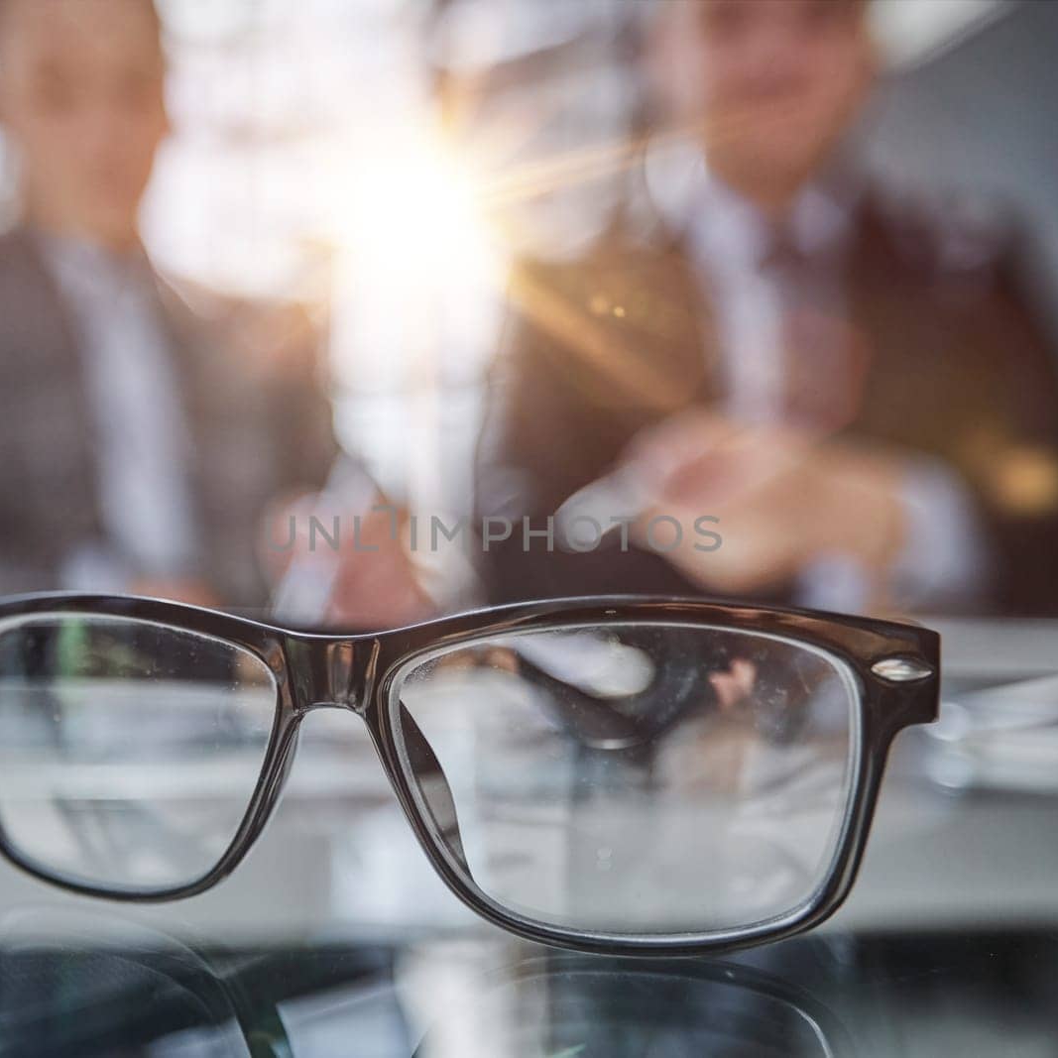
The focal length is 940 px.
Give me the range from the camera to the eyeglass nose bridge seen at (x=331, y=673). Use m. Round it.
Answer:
About 0.14 meters
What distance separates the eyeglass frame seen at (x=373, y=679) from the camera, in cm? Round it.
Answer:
About 14 centimeters
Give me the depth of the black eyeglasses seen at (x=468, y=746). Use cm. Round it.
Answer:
About 14 centimeters
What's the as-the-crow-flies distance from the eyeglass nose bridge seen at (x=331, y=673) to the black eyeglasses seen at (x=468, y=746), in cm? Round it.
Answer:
About 2 centimeters
